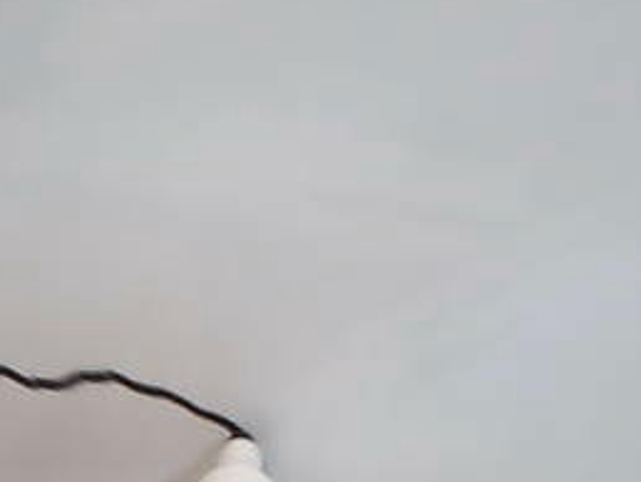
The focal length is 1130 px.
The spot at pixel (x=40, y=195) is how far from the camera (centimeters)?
18.3 centimeters
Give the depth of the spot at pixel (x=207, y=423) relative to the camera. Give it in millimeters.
185 millimeters
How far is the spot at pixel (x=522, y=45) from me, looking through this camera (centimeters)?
13.9 centimeters
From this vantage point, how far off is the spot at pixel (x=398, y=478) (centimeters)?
17.1 centimeters
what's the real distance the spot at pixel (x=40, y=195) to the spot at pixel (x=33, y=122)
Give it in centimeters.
1.2 centimeters
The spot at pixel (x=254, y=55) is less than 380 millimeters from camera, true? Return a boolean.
true
